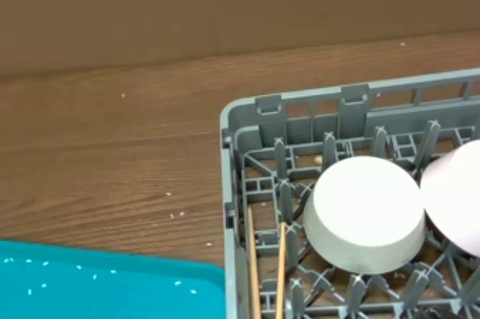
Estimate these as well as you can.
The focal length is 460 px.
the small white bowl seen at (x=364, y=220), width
107mm

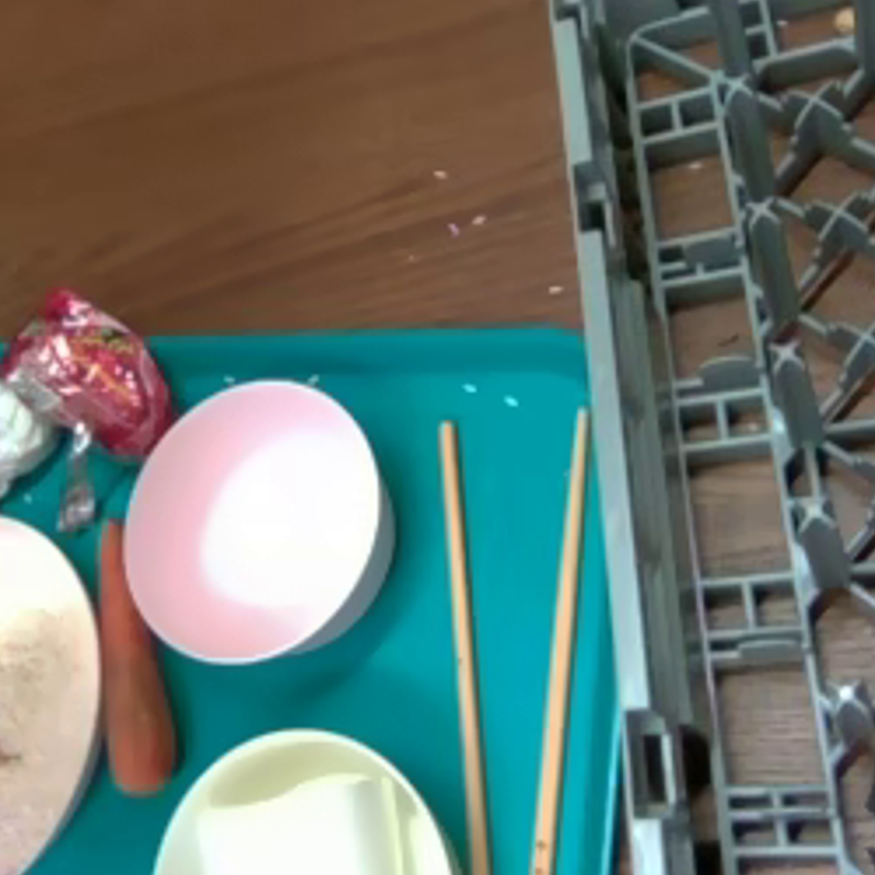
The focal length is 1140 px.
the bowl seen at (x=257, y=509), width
113mm

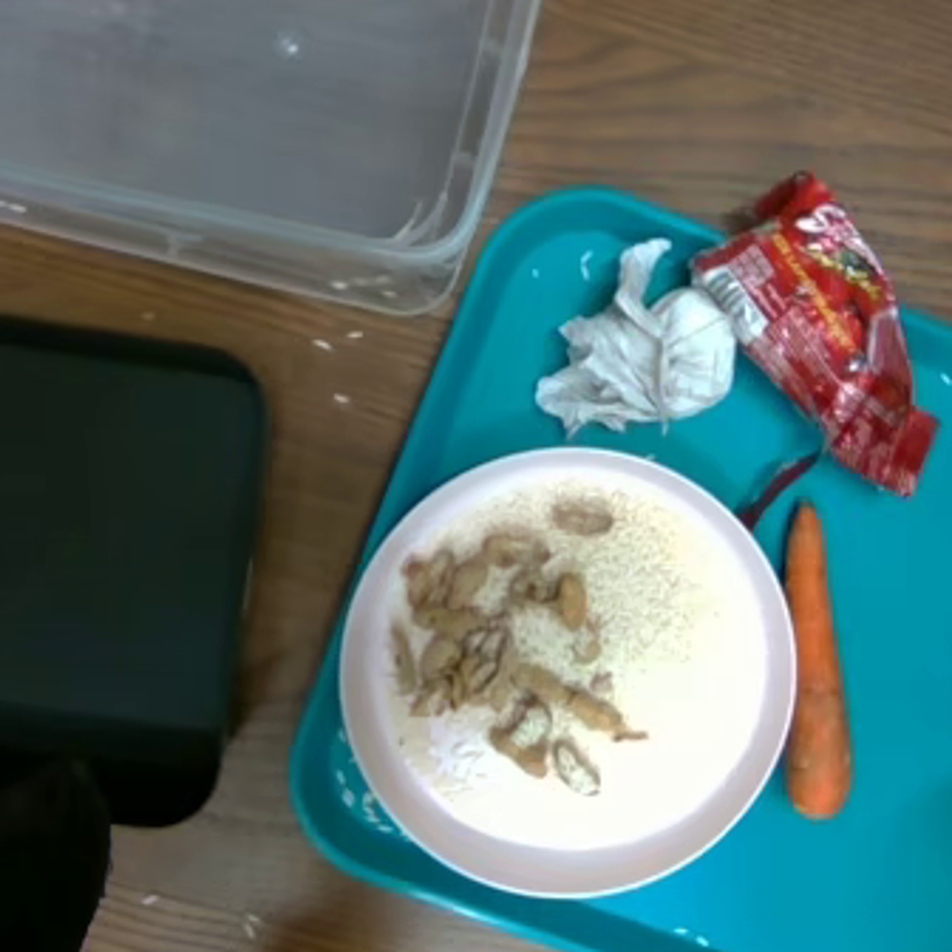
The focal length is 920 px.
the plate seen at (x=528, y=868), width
186mm

